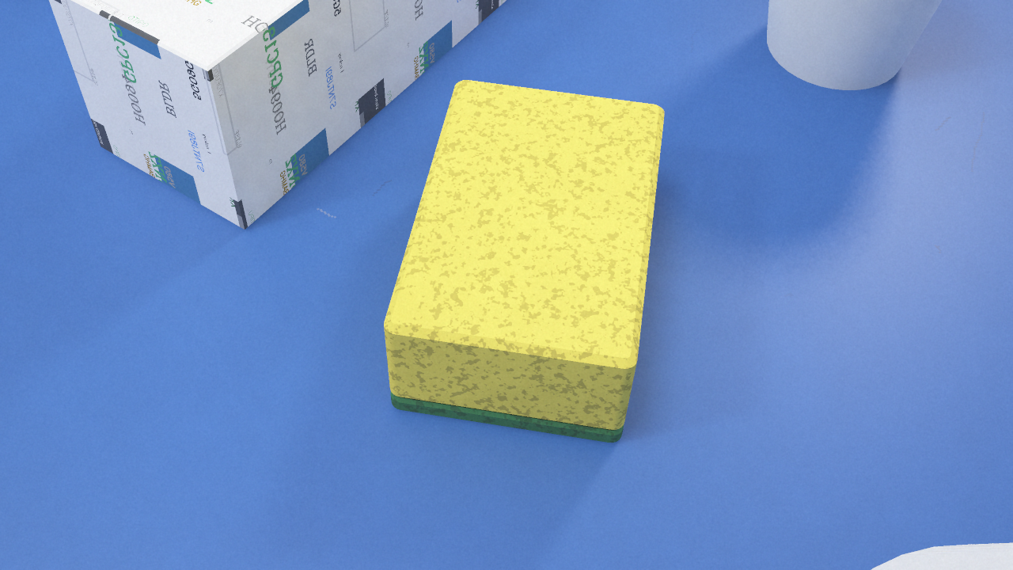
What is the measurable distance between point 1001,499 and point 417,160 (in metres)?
0.22

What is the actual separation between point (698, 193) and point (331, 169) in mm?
129

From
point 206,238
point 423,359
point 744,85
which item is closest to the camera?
point 423,359

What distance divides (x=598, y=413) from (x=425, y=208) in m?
0.08

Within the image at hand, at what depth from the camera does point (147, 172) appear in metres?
0.38

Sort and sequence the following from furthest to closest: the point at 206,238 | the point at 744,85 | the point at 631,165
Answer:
the point at 744,85 → the point at 206,238 → the point at 631,165

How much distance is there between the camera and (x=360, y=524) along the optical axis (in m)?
0.30

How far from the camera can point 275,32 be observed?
13.00 inches

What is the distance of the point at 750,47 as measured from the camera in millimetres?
434

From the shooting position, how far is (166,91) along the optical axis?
0.33 metres

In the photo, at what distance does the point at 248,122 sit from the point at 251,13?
0.03 meters

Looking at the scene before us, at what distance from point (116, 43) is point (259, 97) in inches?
1.78

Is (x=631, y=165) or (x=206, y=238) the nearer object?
(x=631, y=165)

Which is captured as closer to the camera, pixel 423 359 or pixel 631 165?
pixel 423 359

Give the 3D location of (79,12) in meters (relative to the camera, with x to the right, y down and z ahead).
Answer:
(-0.130, -0.083, 0.333)

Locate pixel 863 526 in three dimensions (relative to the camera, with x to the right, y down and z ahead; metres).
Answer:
(0.098, 0.067, 0.302)

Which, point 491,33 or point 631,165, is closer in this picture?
point 631,165

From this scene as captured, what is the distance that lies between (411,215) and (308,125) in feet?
0.15

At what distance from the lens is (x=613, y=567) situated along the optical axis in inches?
11.52

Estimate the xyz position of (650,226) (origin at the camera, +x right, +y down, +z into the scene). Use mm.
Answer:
(42, -17, 319)

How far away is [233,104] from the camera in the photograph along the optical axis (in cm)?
32.9

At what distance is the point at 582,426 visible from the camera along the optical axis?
1.028ft

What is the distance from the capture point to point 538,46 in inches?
16.96
